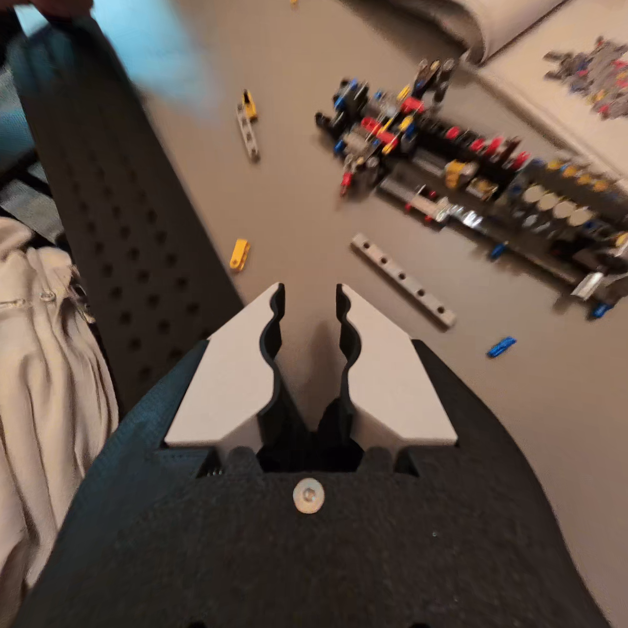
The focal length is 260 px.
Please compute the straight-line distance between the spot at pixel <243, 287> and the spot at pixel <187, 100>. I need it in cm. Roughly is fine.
19
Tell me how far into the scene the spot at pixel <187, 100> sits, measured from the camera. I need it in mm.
243
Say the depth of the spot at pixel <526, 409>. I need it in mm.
154
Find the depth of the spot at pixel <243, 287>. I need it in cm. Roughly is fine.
20
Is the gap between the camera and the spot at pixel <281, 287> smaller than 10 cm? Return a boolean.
False
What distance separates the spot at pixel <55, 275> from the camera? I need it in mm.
220
